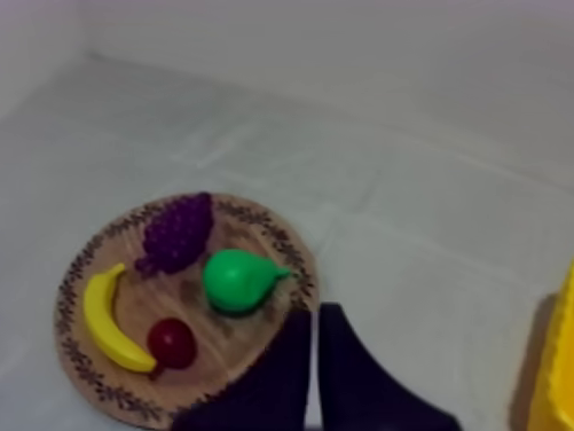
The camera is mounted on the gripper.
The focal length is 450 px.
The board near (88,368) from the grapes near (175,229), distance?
7.2in
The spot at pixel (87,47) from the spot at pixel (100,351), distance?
31.1in
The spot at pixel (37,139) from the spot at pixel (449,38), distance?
28.3in
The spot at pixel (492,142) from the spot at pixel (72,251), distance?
23.9in
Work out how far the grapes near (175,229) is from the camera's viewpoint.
19.2in
